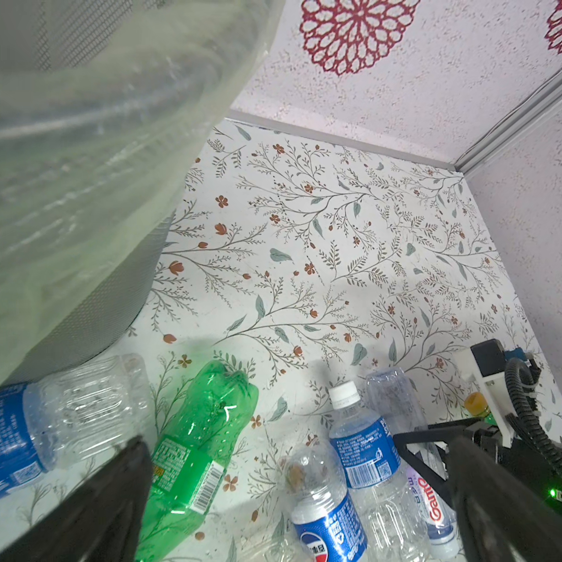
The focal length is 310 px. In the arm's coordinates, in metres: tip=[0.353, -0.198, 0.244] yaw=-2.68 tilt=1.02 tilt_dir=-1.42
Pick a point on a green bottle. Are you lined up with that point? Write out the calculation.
Green bottle: pixel (195, 447)
Going straight down, the gripper lands at: (202, 455)
Offset right in the picture ~ -0.007 m
Offset up in the picture ~ 0.004 m
Picture right, in the arm's axes = (cos(yaw), sin(yaw)) = (cos(-2.68), sin(-2.68)) = (-0.895, -0.445)
Picture up, in the arm's axes = (-sin(yaw), cos(yaw)) = (0.445, -0.895)
Move = offset right * picture right + offset up * picture up = -0.007 * (-0.895, -0.445) + 0.004 * (0.445, -0.895) = (0.008, 0.000) m
Goal = tip + move = (0.353, -0.198) + (0.008, 0.000) = (0.361, -0.198) m
Distance to move = sqrt(0.008**2 + 0.000**2) = 0.008 m
Lined up (within 0.02 m)? 0.008 < 0.02, so yes
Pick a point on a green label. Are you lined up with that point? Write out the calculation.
Green label: pixel (188, 475)
Going straight down, the gripper lands at: (202, 455)
Offset right in the picture ~ -0.008 m
Offset up in the picture ~ -0.013 m
Picture right, in the arm's axes = (cos(yaw), sin(yaw)) = (cos(-2.68), sin(-2.68)) = (-0.895, -0.445)
Picture up, in the arm's axes = (-sin(yaw), cos(yaw)) = (0.445, -0.895)
Move = offset right * picture right + offset up * picture up = -0.008 * (-0.895, -0.445) + (-0.013) * (0.445, -0.895) = (0.001, 0.015) m
Goal = tip + move = (0.353, -0.198) + (0.001, 0.015) = (0.354, -0.183) m
Distance to move = sqrt(0.001**2 + 0.015**2) = 0.015 m
Lined up (within 0.02 m)? 0.015 < 0.02, so yes
